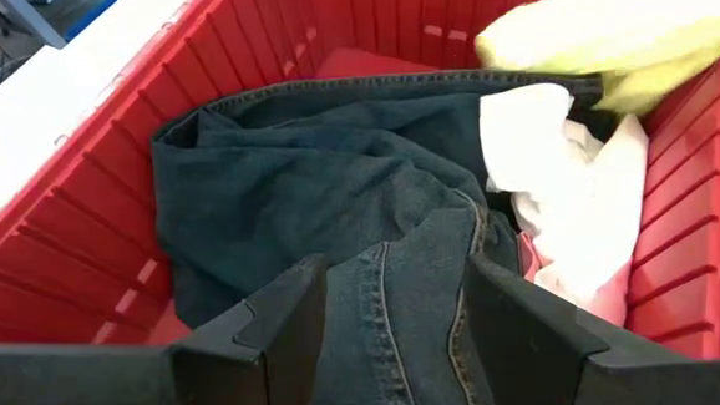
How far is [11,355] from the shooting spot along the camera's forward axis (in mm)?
35

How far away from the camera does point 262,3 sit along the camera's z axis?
0.421 metres

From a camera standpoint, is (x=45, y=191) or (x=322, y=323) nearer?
(x=322, y=323)

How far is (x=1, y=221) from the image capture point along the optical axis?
0.847 feet

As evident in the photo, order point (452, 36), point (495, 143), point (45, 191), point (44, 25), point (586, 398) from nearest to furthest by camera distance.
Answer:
1. point (586, 398)
2. point (45, 191)
3. point (495, 143)
4. point (452, 36)
5. point (44, 25)

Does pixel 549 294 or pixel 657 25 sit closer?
pixel 549 294

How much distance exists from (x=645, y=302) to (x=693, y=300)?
5.9cm

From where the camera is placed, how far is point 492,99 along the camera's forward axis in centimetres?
38.7

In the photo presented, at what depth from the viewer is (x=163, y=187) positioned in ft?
1.149

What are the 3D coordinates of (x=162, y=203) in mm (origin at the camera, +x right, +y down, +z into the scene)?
(-176, 1, 358)

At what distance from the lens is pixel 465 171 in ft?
1.113

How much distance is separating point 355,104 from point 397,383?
0.278 metres

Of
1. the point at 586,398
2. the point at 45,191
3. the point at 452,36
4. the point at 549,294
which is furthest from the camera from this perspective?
the point at 452,36

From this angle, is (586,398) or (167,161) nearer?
(586,398)

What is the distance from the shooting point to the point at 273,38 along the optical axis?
457 mm

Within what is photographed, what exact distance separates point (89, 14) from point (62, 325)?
3.007 metres

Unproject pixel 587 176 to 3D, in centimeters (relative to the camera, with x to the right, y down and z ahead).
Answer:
(19.4, -2.2, 34.2)

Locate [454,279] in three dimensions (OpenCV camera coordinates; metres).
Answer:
(0.065, 0.053, 0.278)

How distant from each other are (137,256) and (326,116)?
0.227 metres

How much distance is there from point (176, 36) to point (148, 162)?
4.33 inches

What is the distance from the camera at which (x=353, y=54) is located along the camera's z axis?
585 mm

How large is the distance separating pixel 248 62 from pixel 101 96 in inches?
6.24

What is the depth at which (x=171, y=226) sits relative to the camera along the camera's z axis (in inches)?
14.35
